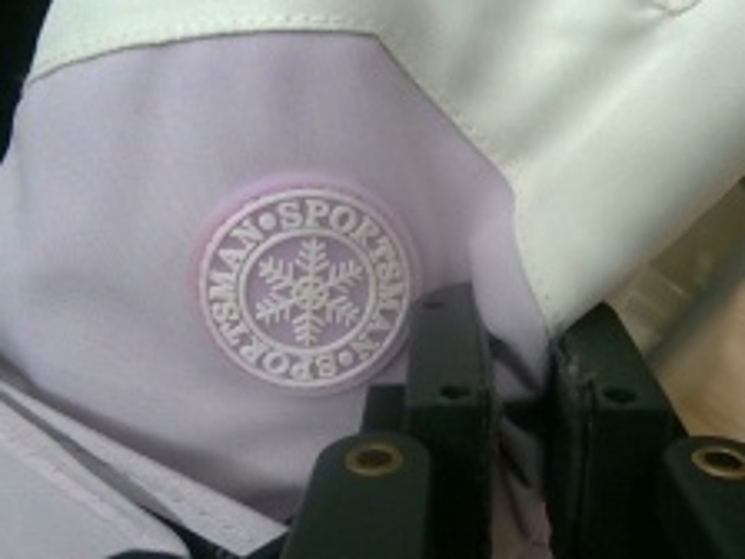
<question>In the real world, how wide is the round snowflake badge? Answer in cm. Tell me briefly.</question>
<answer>Around 2.6 centimetres across.</answer>
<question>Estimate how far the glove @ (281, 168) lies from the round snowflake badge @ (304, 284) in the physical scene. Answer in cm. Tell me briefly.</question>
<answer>About 1.4 centimetres, straight-line.</answer>
